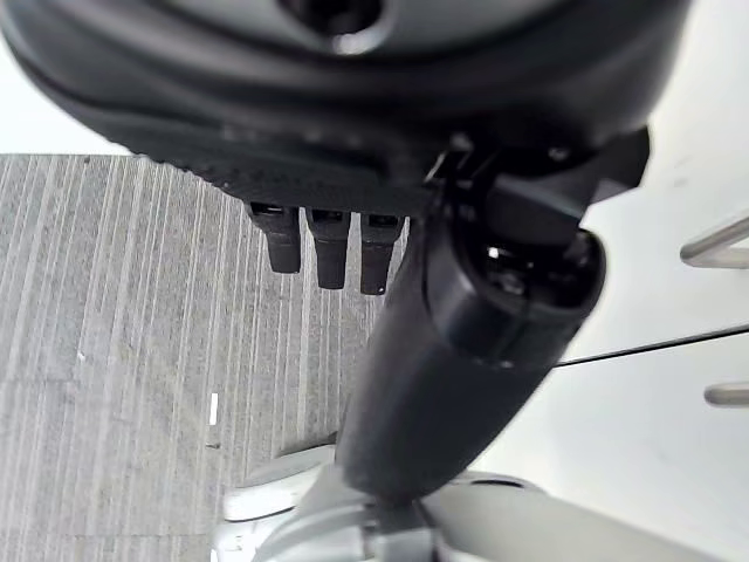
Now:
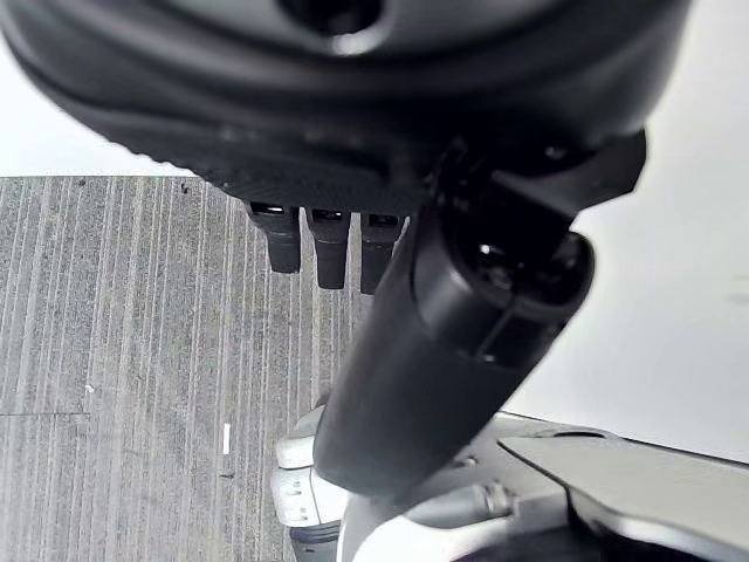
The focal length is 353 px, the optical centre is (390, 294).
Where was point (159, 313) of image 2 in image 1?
[153, 285]
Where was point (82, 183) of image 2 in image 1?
[87, 160]
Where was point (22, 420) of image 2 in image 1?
[13, 387]
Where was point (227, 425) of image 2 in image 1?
[215, 395]
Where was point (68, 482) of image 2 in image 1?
[54, 449]
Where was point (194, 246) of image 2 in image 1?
[191, 222]
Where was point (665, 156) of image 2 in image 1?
hidden
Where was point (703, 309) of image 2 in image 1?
[649, 204]
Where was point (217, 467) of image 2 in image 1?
[203, 437]
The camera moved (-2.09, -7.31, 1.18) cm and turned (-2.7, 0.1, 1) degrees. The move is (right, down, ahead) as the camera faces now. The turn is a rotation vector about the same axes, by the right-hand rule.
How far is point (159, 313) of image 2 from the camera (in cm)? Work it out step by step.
Same point in image 1: (153, 285)
Lens distortion: small
With the camera's turn undone = (153, 285) rotated by (2.7, -0.1, -1) degrees = (151, 272)
Disparity in y = 272 - 313 = -41 px
Pixels from centre = 272 - 294 = -22 px
Depth = (focal length × move down - pixels from centre × move ahead) / disparity = (353 × (-7.31) - (-22) × 1.18) / (-41) = (-2580.43 - (-25.96)) / (-41) = -2554.47 / (-41) = 62.3 cm
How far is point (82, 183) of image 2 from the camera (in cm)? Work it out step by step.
Same point in image 1: (87, 160)
Lens distortion: small
With the camera's turn undone = (87, 160) rotated by (2.7, -0.1, -1) degrees = (78, 146)
Disparity in y = 146 - 183 = -37 px
Pixels from centre = 146 - 294 = -148 px
Depth = (focal length × move down - pixels from centre × move ahead) / disparity = (353 × (-7.31) - (-148) × 1.18) / (-37) = (-2580.43 - (-174.64)) / (-37) = -2405.79 / (-37) = 65.0 cm
